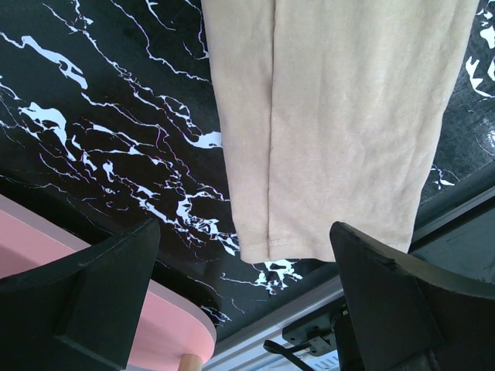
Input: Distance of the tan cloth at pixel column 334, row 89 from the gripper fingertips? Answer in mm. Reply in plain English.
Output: Distance from the fingertips to the tan cloth at pixel column 334, row 89: 122 mm.
